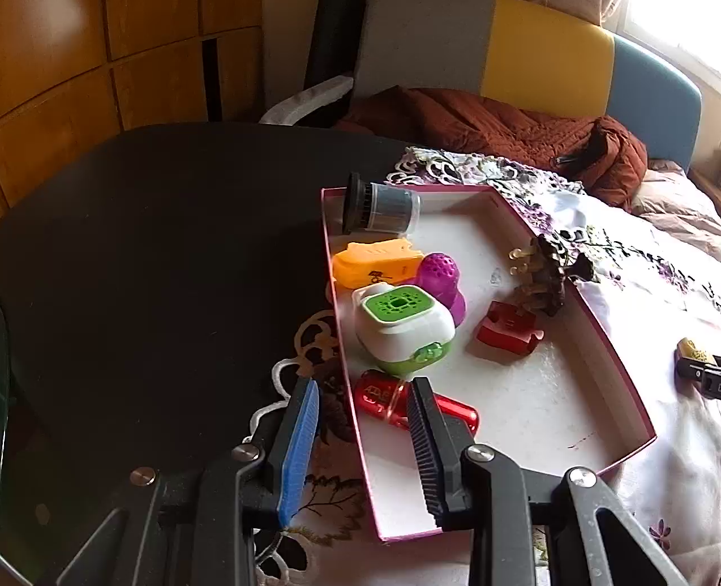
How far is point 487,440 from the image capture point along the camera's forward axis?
0.188 meters

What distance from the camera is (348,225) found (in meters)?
0.295

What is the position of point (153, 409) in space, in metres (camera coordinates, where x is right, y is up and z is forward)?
(-0.137, -0.077, 0.192)

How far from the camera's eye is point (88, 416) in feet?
0.585

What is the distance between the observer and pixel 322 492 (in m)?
0.164

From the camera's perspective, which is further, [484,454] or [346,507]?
[346,507]

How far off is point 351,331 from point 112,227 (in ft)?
1.044

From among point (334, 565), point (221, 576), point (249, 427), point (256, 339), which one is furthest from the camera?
point (256, 339)

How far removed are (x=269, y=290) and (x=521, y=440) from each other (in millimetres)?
215

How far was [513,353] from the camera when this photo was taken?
0.765 feet

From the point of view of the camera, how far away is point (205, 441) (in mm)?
182

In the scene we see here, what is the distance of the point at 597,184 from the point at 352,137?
532 mm

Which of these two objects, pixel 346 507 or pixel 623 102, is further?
pixel 623 102

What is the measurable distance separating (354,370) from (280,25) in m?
1.473

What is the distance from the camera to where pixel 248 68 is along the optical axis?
1109 mm

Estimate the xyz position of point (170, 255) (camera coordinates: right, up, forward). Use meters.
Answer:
(-0.181, 0.036, 0.296)

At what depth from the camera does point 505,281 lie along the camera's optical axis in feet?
0.941

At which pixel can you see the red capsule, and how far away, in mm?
[383, 396], 183 mm
